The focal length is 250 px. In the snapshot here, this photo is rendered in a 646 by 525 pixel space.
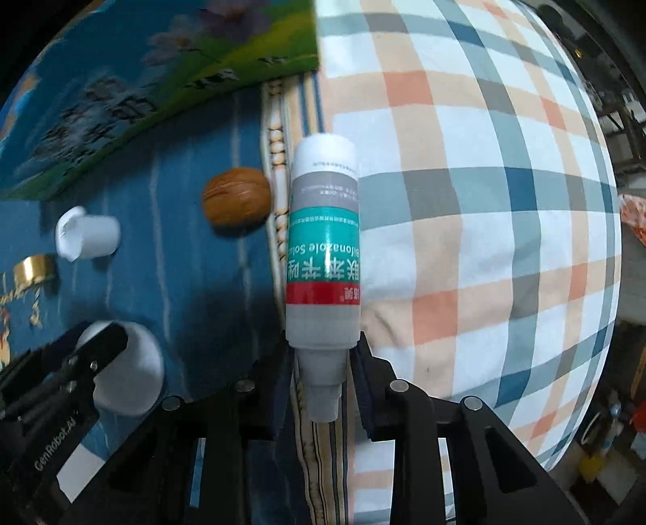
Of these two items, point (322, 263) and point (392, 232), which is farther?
point (392, 232)

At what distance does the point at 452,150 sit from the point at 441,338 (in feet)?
0.386

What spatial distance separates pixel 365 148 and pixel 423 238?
0.062m

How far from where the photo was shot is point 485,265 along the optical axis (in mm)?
131

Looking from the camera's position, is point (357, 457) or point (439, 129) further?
point (357, 457)

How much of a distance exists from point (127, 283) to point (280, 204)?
0.139 metres

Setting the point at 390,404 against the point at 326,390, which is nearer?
the point at 390,404

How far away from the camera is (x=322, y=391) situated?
0.346ft

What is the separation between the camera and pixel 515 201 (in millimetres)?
124

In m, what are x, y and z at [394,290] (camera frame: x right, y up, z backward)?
(0.042, -0.009, -0.138)

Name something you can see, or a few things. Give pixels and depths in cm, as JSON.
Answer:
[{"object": "checked cloth", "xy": [484, 202], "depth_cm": 12.7}, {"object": "small medicine bottle", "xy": [323, 259], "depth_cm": 10.4}]

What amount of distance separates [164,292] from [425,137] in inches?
7.90

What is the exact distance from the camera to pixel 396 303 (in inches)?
5.46

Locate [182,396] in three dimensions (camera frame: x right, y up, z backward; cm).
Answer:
(-11.0, -9.7, -15.9)

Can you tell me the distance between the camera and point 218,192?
11.8cm

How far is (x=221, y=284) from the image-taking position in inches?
5.77

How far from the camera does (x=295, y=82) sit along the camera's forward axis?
0.129 m

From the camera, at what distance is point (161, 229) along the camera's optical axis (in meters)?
0.147
